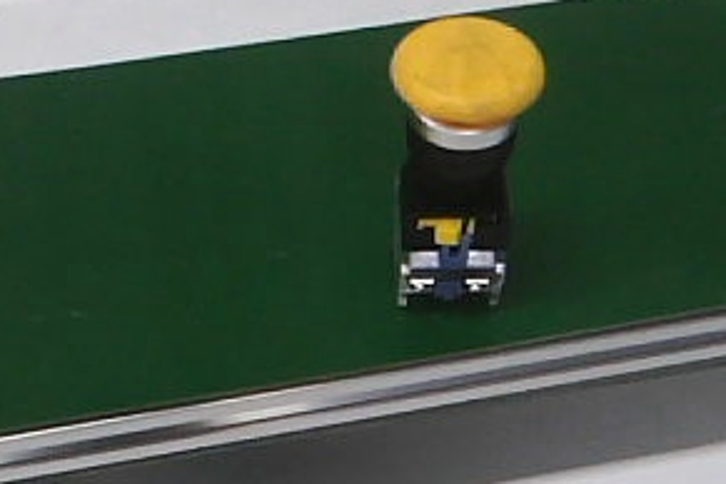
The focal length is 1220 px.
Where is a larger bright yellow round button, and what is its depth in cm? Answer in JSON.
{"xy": [465, 71], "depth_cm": 30.9}
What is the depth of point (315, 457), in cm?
40.6
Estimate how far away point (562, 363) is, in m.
0.351
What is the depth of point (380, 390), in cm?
34.4
